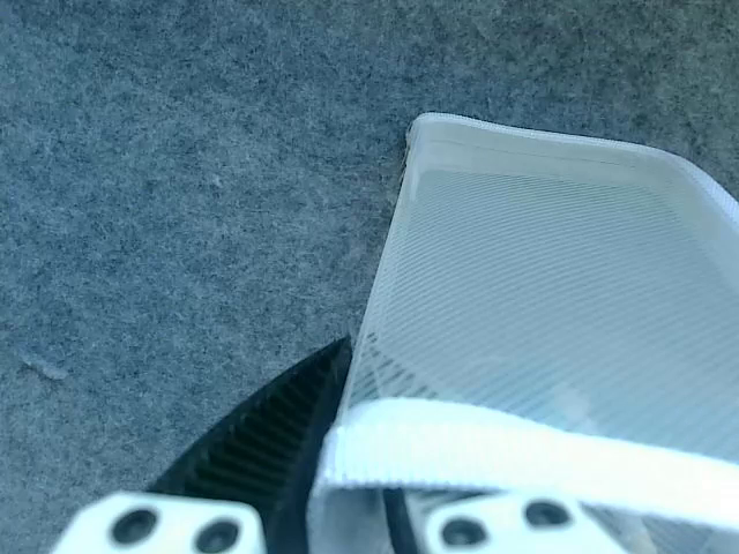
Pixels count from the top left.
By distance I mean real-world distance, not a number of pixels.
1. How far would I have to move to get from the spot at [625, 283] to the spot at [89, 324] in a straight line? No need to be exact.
25 cm or so.
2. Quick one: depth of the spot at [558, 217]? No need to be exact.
About 24 cm.
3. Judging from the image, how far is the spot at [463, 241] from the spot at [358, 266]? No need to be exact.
They're about 5 cm apart.
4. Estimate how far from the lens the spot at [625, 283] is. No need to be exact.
23 cm from the camera.
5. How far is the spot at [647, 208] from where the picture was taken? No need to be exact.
Maybe 25 cm.
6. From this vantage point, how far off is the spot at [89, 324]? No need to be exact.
It's roughly 26 cm from the lens.
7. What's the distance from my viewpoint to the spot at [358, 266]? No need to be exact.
The depth is 26 cm.
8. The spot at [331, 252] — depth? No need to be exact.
I'd say 26 cm.
